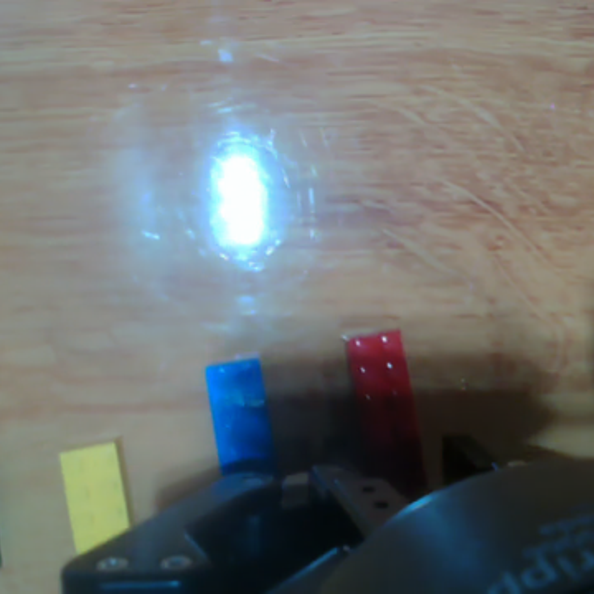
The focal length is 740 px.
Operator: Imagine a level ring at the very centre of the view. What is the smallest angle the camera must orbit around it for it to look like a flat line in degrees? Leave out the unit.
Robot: 87
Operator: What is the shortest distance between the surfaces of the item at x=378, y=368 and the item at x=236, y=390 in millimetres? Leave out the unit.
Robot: 26
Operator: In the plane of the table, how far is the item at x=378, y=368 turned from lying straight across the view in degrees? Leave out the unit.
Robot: 79
